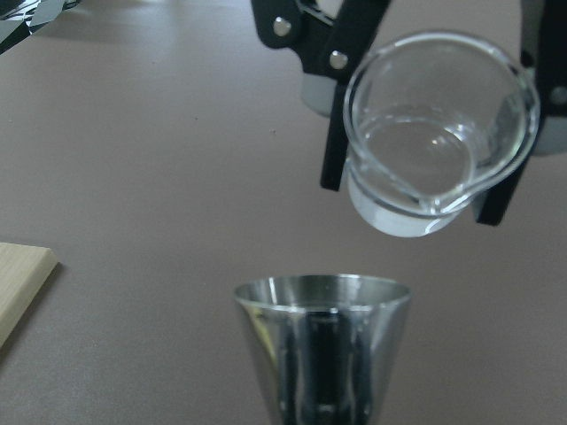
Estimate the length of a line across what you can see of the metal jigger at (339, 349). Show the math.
Actual size ≈ 3.6 cm
Edge pixels: (251, 349), (395, 349)
Size in the image = 395 − 251 = 144 px
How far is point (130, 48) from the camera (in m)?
0.628
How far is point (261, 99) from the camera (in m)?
0.516
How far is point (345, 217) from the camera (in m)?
0.367
